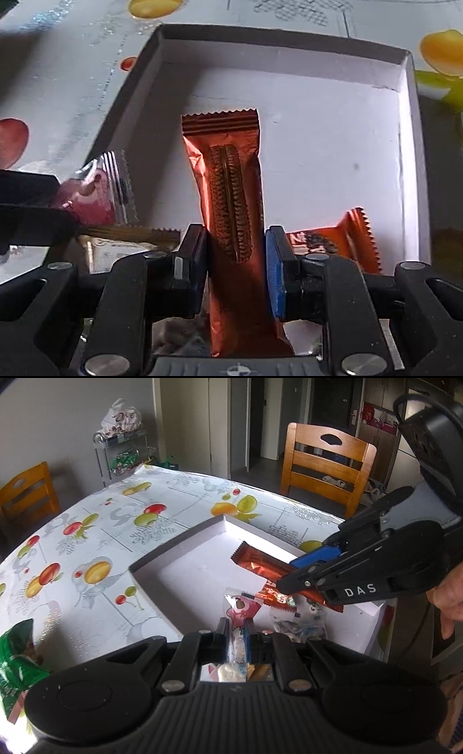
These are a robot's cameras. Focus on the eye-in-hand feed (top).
**Question:** the white box seen at (416, 142) further than 0.6 meters from cam
**Answer:** No

**Question:** Tell me the distance from the viewpoint to the slippery brown biscuit bar seen at (229, 176). Answer in m. No need to be exact.
**Answer:** 0.16 meters

**Question:** what depth is the spot at pixel (313, 52) at
Answer in m. No need to be exact.
**Answer:** 0.31 meters

**Question:** Straight-line distance, the slippery brown biscuit bar seen at (229, 176) to the white box seen at (416, 142) in m? No need to be exact.
**Answer:** 0.15 meters

**Question:** Distance from camera to the spot at pixel (379, 187): does it exceed 0.5 meters?
**Answer:** No

**Question:** Camera distance of the spot at pixel (126, 134) in m? No need to be exact.
**Answer:** 0.29 meters

